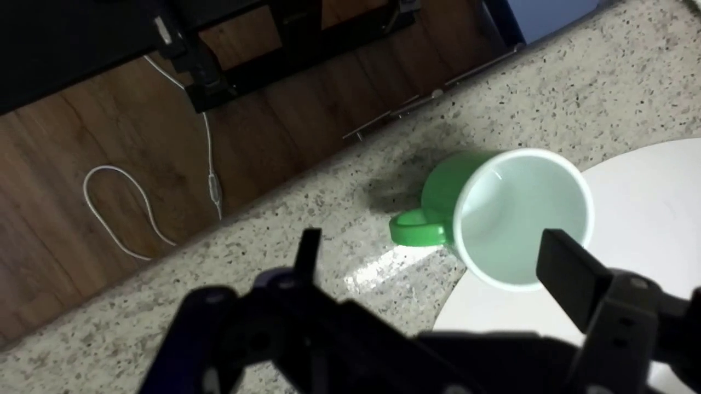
[INFO] extra camera distance point (256,196) compared to point (501,90): 0.785 m.
[INFO] extra camera distance point (32,287) compared to point (109,305): 0.792 m.
[INFO] extra camera distance point (97,244) compared to point (212,86): 0.701 m.
[INFO] camera depth of point (536,50): 0.300 m.
